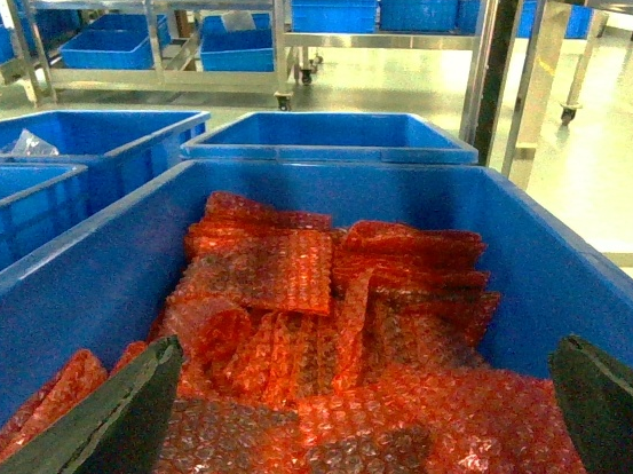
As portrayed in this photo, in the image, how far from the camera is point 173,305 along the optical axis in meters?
0.388

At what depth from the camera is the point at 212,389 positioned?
0.893 feet

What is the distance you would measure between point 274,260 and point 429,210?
0.208m

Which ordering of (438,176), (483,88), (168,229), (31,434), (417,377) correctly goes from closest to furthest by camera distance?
1. (31,434)
2. (417,377)
3. (168,229)
4. (438,176)
5. (483,88)

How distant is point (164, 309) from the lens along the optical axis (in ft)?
1.354

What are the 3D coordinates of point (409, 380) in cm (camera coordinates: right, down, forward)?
(5.4, 8.4, 26.6)

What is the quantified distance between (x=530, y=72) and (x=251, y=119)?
0.494 metres

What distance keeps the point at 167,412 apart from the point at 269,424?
0.171 metres

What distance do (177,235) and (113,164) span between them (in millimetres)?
177

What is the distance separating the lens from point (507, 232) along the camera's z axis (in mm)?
406

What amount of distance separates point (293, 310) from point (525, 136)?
58.4 cm

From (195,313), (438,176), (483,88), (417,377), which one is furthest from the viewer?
(483,88)

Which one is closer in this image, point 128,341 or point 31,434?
point 31,434

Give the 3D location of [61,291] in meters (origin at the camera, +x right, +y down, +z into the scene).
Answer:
(-0.152, 0.033, 0.273)

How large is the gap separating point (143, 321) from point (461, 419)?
0.260 metres

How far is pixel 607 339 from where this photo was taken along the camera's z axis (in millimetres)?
241

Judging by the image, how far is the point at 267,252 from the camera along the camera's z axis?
1.422ft

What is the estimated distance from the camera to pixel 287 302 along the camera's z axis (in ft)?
1.194

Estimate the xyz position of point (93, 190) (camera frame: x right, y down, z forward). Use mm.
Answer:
(-253, -52, 522)

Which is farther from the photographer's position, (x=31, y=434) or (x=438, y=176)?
(x=438, y=176)

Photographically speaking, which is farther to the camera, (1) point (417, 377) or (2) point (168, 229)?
(2) point (168, 229)

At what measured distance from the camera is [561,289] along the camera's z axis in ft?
0.986

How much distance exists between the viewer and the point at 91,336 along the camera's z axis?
30.1 centimetres
